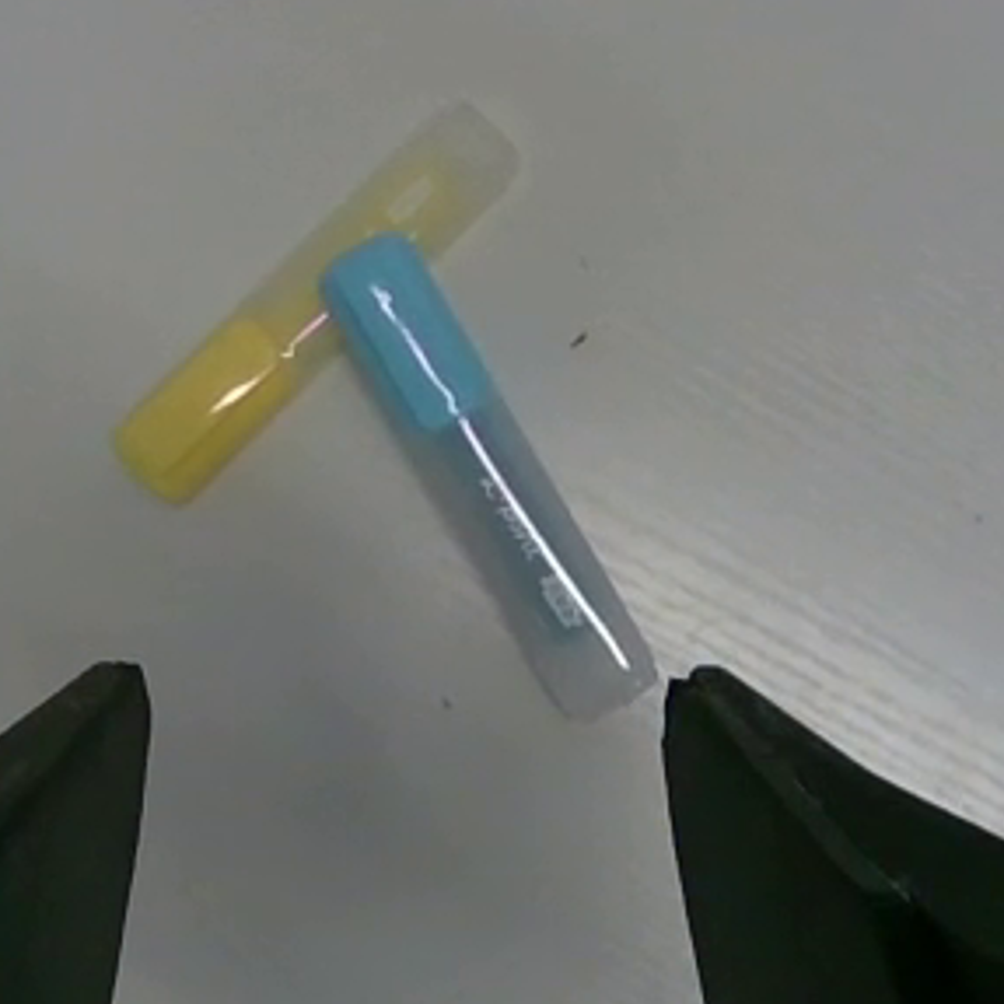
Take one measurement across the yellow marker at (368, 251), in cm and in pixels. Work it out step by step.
True size ≈ 11.9 cm
Opposite edges: (137, 477), (495, 127)
Size in the image = √((495 - 137)² + (477 - 127)²) = 501 px
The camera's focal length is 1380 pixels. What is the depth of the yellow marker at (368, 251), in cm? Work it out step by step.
Distance = focal length × true size / size in the image = 1380 × 11.9 / 501 = 32.8 cm
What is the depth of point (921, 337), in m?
0.317
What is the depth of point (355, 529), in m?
0.324
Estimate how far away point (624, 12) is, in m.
0.332
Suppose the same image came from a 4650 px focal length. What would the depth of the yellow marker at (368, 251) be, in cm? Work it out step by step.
Distance = focal length × true size / size in the image = 4650 × 11.9 / 501 = 110.4 cm
